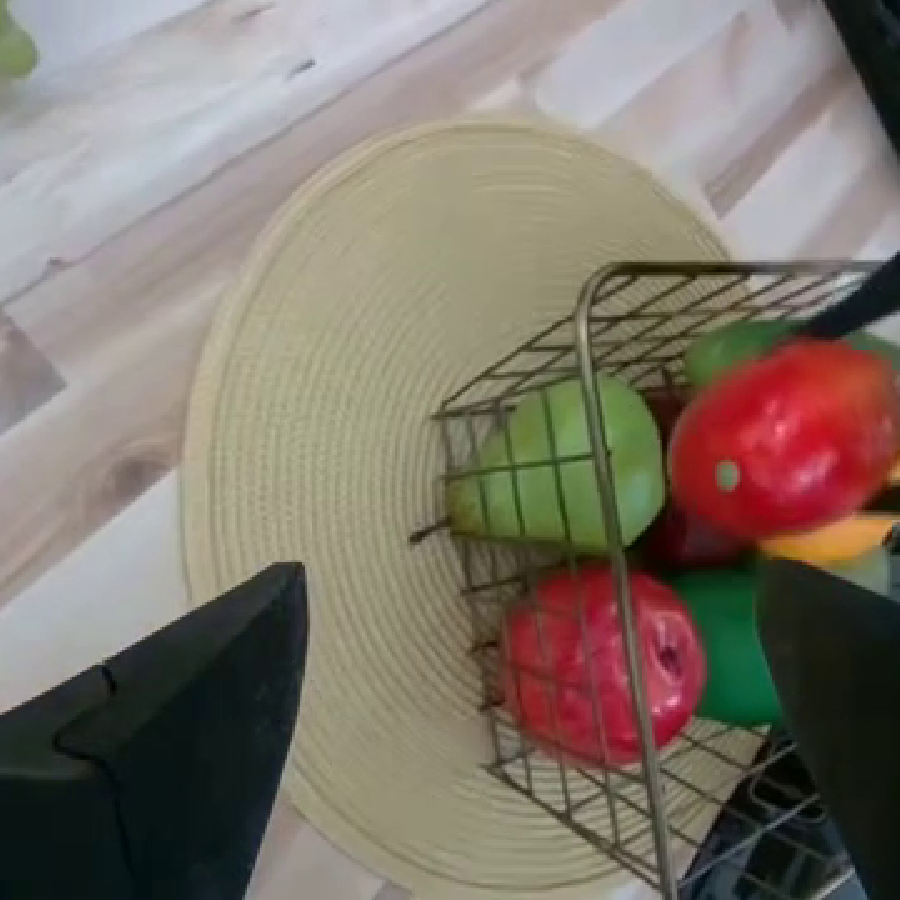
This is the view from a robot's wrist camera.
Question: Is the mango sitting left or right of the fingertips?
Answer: Going by the photo, right.

